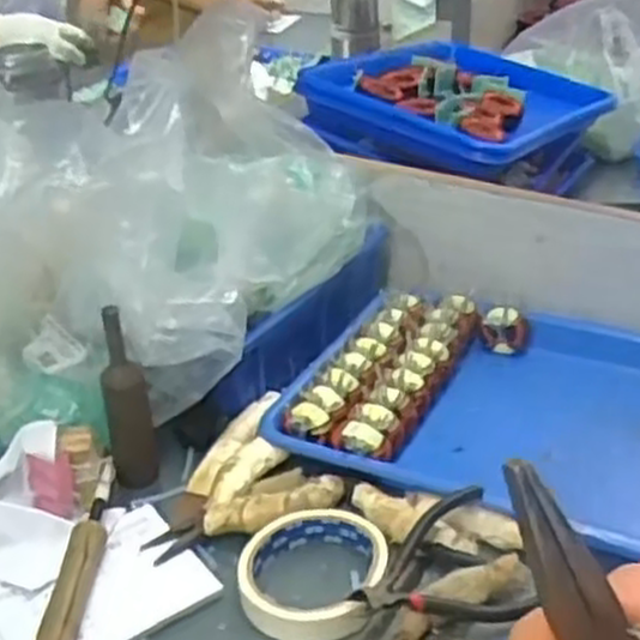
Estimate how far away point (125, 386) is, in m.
0.629
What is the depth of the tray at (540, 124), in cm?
103.4
